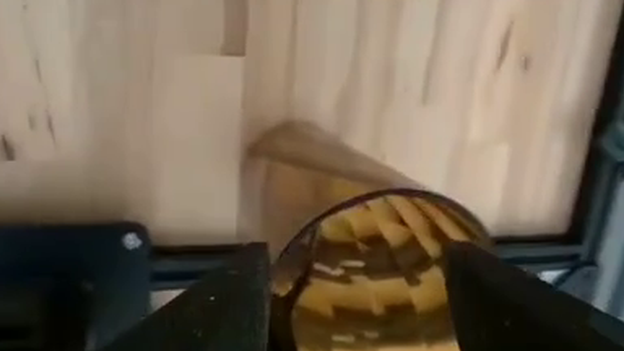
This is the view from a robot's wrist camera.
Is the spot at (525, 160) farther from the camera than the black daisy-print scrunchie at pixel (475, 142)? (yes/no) black daisy-print scrunchie not visible
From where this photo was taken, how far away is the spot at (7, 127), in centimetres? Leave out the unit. 28.1
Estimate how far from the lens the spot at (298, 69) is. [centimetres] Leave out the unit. 31.1
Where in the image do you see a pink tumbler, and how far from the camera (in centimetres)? pink tumbler not found
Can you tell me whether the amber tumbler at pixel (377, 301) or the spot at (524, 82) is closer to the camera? amber tumbler at pixel (377, 301)
